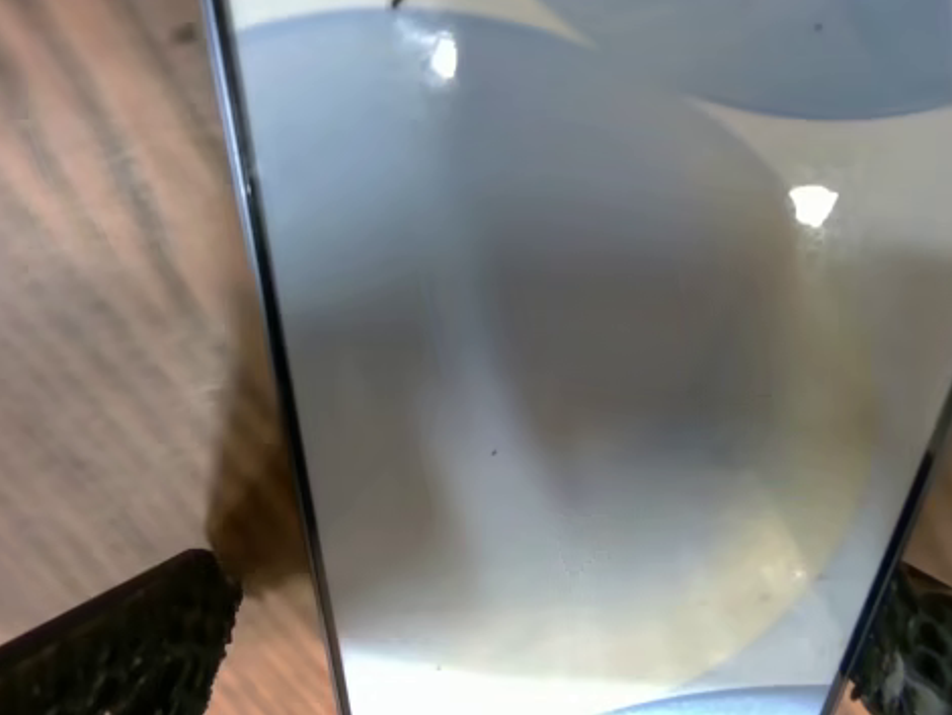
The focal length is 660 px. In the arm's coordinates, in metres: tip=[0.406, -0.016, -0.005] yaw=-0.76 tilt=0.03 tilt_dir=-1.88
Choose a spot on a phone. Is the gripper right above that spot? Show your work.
Phone: at (643, 215)
Spot straight below the gripper: (542, 583)
Offset right in the image ≈ 0.011 m
Offset up in the image ≈ 0.053 m
Image right, in the arm's axes = (cos(yaw), sin(yaw)) = (cos(-0.76), sin(-0.76)) = (0.725, -0.689)
Image up, in the arm's axes = (-sin(yaw), cos(yaw)) = (0.689, 0.725)
Move = offset right × image right + offset up × image up = 0.011 × (0.725, -0.689) + 0.053 × (0.689, 0.725) = (0.044, 0.031) m
Target = tip + move = (0.406, -0.016) + (0.044, 0.031) = (0.450, 0.015) m
Length of the move = √(0.044² + 0.031²) = 0.054 m
Lined up (within 0.02 m)? 0.054 ≥ 0.02, so no
